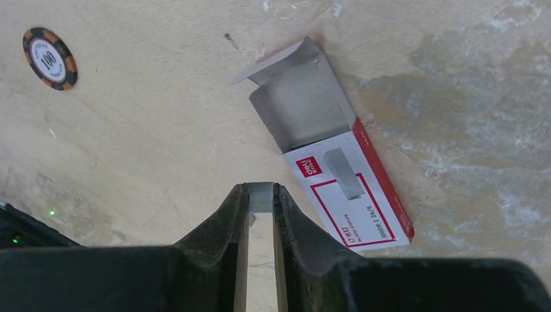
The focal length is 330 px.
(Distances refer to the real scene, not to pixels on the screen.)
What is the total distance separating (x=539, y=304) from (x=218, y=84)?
15.6 centimetres

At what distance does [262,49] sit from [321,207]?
8.2cm

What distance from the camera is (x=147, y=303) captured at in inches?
1.19

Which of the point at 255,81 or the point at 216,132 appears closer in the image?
the point at 255,81

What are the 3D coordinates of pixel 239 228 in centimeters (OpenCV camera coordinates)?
(-1.0, 2.0, 9.3)

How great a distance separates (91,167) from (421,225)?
0.232 metres

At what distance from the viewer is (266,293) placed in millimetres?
257

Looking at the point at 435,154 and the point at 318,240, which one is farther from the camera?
the point at 435,154

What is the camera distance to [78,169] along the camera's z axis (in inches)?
10.18

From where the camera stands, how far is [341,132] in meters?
0.146

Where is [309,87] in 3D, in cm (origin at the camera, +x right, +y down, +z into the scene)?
(1.5, -3.0, 14.8)

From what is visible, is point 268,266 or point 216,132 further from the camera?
point 268,266

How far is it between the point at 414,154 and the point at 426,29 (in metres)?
0.055

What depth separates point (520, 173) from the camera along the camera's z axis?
0.461 feet

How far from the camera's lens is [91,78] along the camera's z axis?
19.9 cm

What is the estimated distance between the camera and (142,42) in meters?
0.171

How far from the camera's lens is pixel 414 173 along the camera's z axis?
0.157 m

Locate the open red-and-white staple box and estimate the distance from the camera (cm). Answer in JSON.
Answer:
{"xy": [350, 185], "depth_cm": 15.5}
